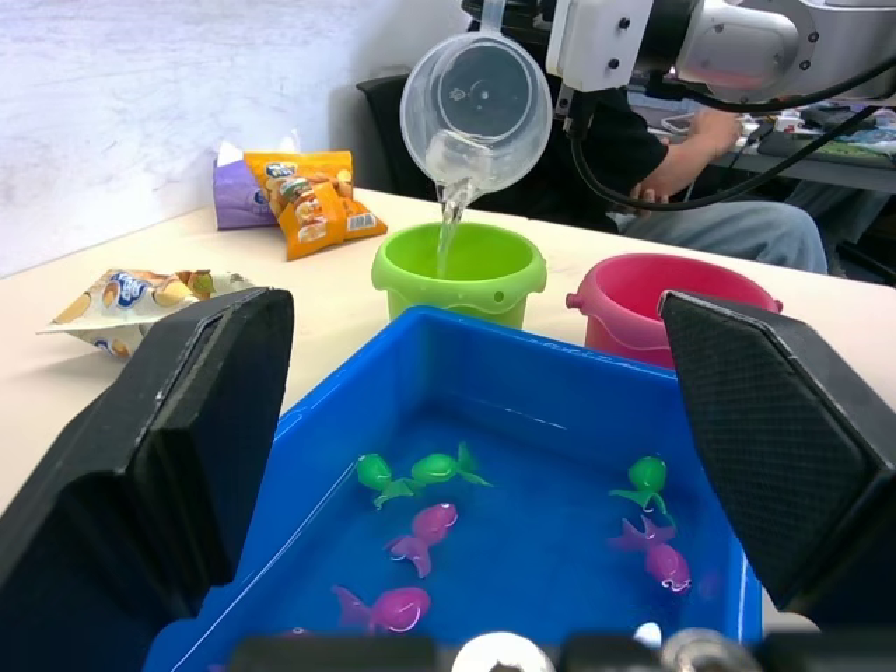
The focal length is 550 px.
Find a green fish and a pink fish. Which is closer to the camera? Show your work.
Green fish: at (374, 475), depth: about 28.7 cm
Pink fish: at (664, 560), depth: about 24.9 cm
Depths: 24.9 < 28.7
Closer to the camera: pink fish
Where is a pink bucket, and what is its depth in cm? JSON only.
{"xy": [620, 318], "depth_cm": 31.4}
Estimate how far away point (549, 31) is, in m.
0.305
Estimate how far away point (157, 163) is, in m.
0.675
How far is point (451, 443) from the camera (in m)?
0.326
